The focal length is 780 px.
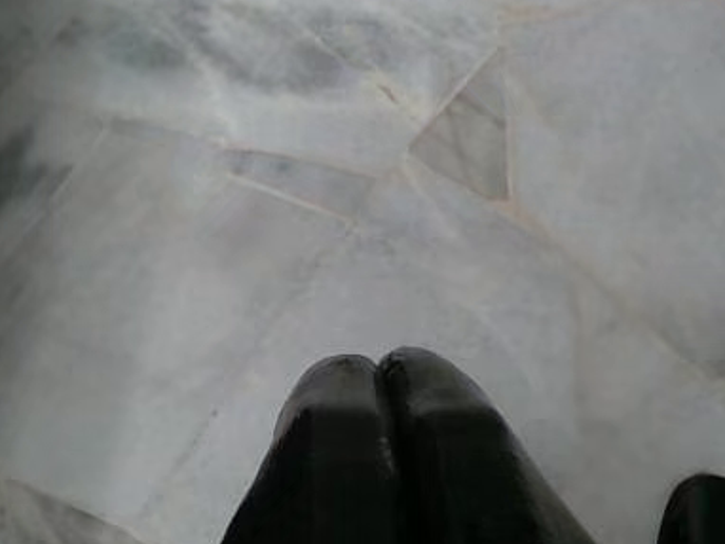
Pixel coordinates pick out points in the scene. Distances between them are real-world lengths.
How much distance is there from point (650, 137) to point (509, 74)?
0.143 meters

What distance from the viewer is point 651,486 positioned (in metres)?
0.674

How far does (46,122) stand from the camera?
2.418ft

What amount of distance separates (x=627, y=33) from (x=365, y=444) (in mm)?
782

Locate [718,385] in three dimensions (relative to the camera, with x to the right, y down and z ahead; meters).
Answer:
(0.316, 0.102, 0.697)

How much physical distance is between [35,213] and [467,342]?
0.419 metres

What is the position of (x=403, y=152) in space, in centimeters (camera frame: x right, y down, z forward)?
(3.7, -11.0, 73.2)

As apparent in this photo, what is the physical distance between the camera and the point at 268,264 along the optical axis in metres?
0.704

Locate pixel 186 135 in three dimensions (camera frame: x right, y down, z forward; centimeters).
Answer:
(-16.6, -12.9, 73.2)

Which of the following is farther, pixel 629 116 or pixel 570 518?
pixel 629 116

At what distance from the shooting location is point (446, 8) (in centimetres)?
76.7

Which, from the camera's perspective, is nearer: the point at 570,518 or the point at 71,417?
the point at 570,518

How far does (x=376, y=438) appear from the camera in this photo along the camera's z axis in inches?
2.77

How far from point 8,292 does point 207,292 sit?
7.33 inches

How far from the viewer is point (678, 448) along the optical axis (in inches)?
26.89

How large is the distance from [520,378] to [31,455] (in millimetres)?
441

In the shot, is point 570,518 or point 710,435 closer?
point 570,518

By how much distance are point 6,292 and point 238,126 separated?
10.45 inches

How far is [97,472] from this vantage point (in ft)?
2.169

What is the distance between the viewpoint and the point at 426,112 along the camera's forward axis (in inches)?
29.20

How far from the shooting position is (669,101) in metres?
0.755
